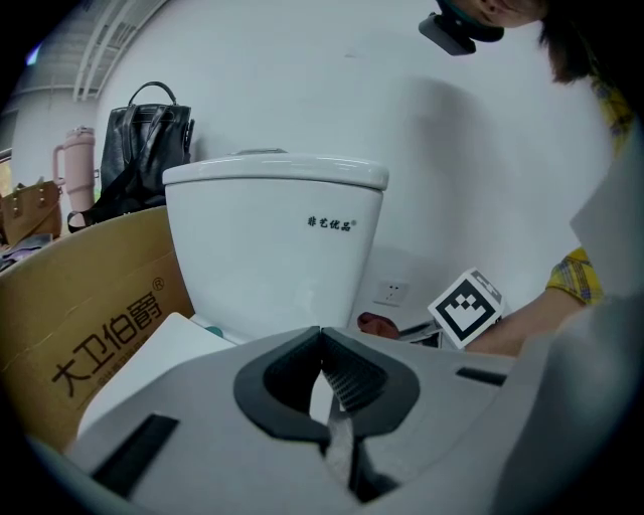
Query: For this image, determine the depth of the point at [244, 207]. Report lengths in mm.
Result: 164 mm
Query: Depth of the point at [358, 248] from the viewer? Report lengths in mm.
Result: 159 mm
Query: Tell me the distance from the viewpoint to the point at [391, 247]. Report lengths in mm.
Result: 361 mm
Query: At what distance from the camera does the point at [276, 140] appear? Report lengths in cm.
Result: 31 cm
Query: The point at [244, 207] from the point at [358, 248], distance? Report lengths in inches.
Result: 6 in
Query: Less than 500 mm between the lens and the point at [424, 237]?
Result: yes
